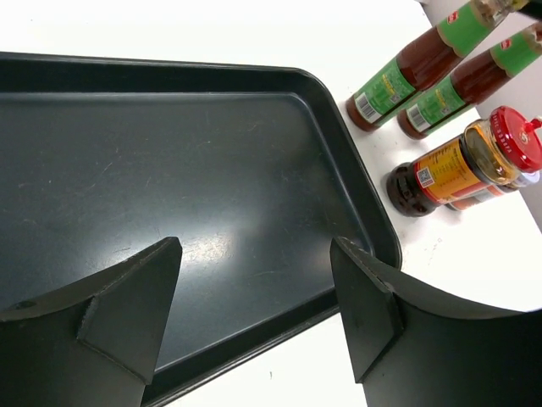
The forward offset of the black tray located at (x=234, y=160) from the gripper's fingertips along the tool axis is 14.0 cm.
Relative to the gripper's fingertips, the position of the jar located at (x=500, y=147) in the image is higher.
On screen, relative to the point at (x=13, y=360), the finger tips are higher.
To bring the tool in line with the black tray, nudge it left.
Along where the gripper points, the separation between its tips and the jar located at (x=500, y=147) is 13.7 cm.
